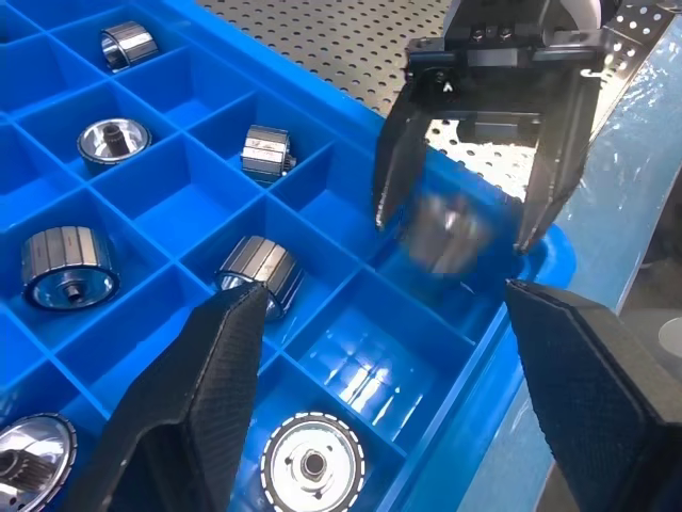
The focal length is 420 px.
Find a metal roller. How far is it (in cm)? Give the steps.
Pixel: (69, 274)
Endpoints: (70, 226), (70, 309)
Size in pixels = 309 - 226 = 83 px
Real size ≈ 3.6 cm
Distance = focal length · real size / size in pixels = 420 · 3.6 / 83 = 18.2 cm
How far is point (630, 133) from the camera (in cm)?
33.1
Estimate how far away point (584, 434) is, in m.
0.070
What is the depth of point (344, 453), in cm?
14.8
